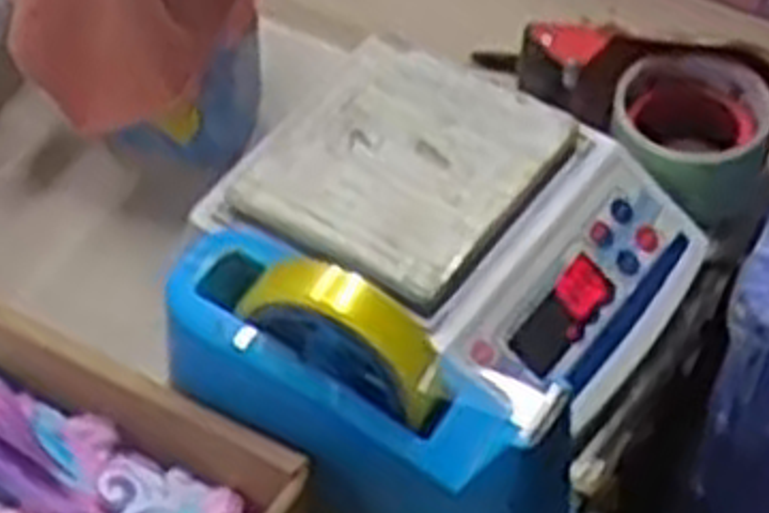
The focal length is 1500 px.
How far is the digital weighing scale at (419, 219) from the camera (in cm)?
76.6
